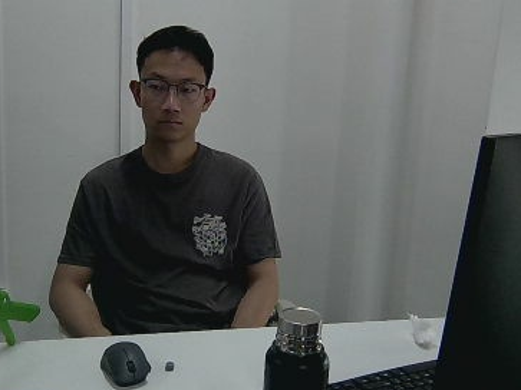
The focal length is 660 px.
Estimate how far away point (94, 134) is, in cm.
230.9
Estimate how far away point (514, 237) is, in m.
0.556
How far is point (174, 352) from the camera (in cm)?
112.0
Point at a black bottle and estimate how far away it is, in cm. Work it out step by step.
Pixel: (296, 374)
Endpoints: (266, 368), (327, 374)
Span in pixels = √((327 − 266)² + (374 − 368)²) = 61 px
Real span ≈ 6.6 cm
Depth = focal length × real span / span in pixels = 660 × 6.6 / 61 = 71.4 cm
